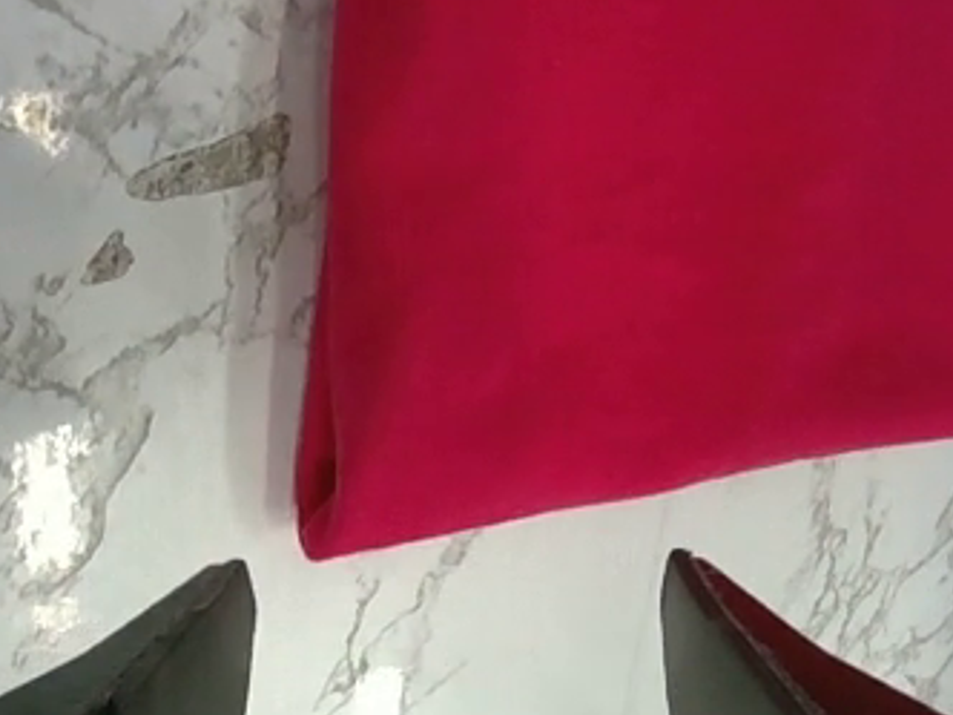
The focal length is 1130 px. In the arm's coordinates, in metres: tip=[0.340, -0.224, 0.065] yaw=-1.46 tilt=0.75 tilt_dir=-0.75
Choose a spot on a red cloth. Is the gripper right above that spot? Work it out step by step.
Red cloth: at (730, 41)
Where the gripper would land: (267, 446)
Offset right in the picture ≈ 0.091 m
Offset up in the picture ≈ 0.061 m
Picture right, in the arm's axes = (cos(yaw), sin(yaw)) = (cos(-1.46), sin(-1.46)) = (0.111, -0.994)
Picture up, in the arm's axes = (-sin(yaw), cos(yaw)) = (0.994, 0.111)
Move = offset right * picture right + offset up * picture up = 0.091 * (0.111, -0.994) + 0.061 * (0.994, 0.111) = (0.071, -0.084) m
New position = tip + move = (0.340, -0.224) + (0.071, -0.084) = (0.411, -0.308) m
Distance to move = sqrt(0.071^2 + (-0.084)^2) = 0.110 m
Lined up (within 0.02 m)? 0.110 >= 0.02, so no
